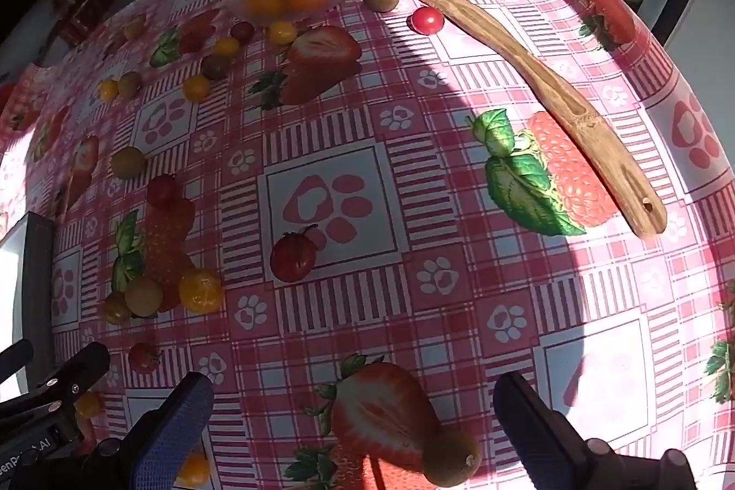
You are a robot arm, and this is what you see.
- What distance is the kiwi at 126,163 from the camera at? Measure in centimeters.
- That's 19.6 centimeters.
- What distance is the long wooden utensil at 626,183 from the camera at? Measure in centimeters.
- That's 13.3 centimeters.
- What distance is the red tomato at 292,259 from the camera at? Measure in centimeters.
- That's 15.6 centimeters.
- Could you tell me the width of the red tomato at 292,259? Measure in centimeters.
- Somewhere near 2.3 centimeters.
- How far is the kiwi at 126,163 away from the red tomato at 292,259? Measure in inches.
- My estimate is 6.4 inches.
